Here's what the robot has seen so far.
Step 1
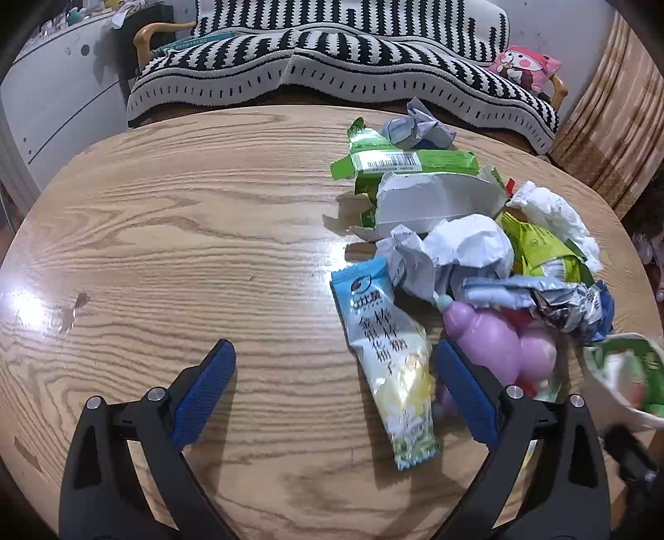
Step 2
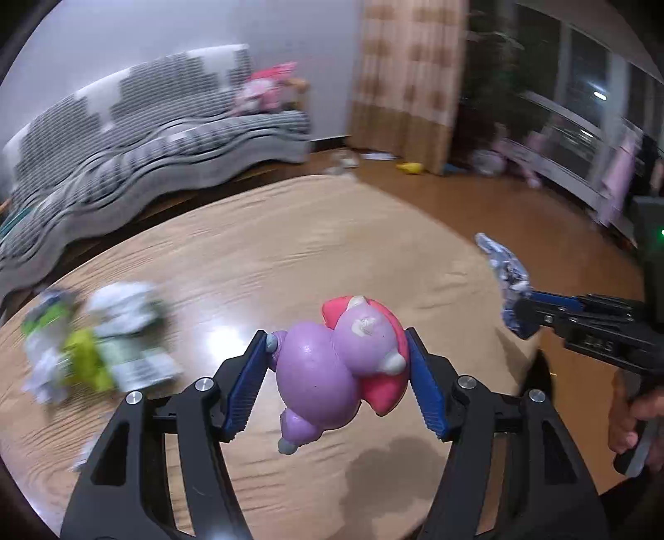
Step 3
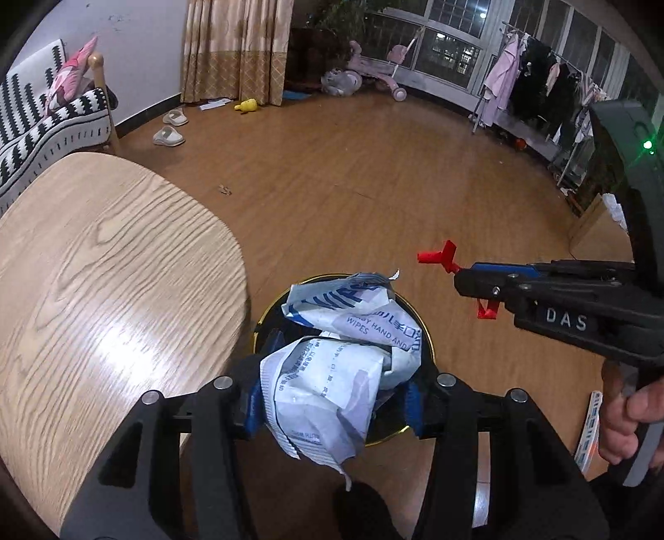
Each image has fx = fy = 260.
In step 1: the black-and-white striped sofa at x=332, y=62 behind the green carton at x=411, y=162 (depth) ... 381 mm
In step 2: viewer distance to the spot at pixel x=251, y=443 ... 161 mm
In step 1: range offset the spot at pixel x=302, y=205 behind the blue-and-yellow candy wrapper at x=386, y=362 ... 69 mm
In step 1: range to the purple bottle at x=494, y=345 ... 97 mm
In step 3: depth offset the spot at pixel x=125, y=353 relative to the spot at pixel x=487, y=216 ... -926 mm
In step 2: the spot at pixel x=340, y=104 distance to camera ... 1800 mm
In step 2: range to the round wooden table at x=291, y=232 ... 363 mm
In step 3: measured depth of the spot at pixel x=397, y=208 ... 918 mm
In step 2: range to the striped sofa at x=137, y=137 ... 848 mm
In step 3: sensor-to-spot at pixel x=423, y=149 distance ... 1324 mm
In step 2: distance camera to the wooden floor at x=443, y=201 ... 1425 mm
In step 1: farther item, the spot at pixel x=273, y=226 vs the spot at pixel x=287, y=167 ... the spot at pixel x=287, y=167
